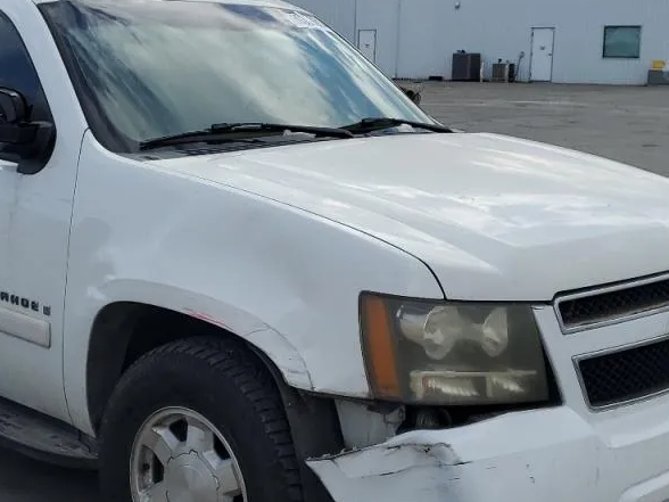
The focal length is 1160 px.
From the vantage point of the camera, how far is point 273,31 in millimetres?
4488

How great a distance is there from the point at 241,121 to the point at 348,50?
45.5 inches

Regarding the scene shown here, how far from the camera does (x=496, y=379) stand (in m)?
2.81

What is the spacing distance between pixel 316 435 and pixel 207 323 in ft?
1.49

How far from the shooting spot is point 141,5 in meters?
4.16

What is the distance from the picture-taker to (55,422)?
3.88 m

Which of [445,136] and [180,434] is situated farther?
[445,136]

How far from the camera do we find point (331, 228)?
2895 mm

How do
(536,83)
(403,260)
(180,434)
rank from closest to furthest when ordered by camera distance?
(403,260), (180,434), (536,83)

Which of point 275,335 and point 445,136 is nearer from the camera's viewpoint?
point 275,335

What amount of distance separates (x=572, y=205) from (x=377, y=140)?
906 mm

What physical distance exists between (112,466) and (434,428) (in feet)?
3.63

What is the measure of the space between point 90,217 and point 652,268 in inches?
63.0

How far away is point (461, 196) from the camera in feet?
10.6

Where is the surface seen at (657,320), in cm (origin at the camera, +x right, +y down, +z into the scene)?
(85, 18, 313)

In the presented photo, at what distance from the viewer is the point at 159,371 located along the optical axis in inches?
126

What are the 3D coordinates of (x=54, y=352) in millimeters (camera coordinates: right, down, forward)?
(-885, 319, 3618)

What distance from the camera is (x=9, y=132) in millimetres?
3530

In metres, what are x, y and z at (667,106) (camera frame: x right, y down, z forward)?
(8.36, -3.63, 30.13)

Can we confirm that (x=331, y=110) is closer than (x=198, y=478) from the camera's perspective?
No

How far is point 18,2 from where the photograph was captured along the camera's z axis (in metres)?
3.93

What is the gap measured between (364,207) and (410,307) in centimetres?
37

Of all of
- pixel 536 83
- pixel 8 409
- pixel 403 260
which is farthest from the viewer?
pixel 536 83
